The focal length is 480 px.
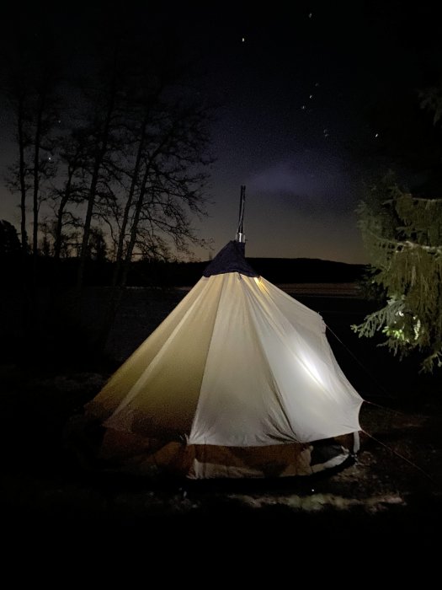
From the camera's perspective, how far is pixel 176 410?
15.0ft

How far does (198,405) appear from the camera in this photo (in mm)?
4531

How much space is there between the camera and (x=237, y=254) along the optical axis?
5469 mm

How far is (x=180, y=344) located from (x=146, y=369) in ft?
1.43

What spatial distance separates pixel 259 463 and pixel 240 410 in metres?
0.64

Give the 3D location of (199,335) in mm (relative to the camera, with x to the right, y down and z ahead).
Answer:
(-222, 421, 5094)

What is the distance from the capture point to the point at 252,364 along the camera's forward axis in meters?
4.87

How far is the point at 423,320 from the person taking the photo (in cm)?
688

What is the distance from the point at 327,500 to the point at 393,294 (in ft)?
12.1

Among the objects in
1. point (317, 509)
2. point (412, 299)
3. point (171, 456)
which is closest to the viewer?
point (317, 509)

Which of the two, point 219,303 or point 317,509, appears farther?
point 219,303

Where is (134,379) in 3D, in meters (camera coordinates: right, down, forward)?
(-0.93, 0.91, 5.21)

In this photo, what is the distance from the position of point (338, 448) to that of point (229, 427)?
1.63 m

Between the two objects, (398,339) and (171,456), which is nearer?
(171,456)

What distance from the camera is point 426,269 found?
6367mm

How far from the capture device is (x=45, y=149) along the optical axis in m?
14.3

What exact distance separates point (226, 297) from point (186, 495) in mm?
2001

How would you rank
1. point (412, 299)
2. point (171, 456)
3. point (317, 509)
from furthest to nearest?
point (412, 299)
point (171, 456)
point (317, 509)

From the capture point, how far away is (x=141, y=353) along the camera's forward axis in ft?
17.7

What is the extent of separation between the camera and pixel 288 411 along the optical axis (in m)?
4.62

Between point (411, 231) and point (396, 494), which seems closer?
point (396, 494)

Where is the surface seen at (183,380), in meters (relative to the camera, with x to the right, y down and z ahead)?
(-0.38, 0.85, 4.81)

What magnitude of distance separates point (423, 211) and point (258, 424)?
152 inches
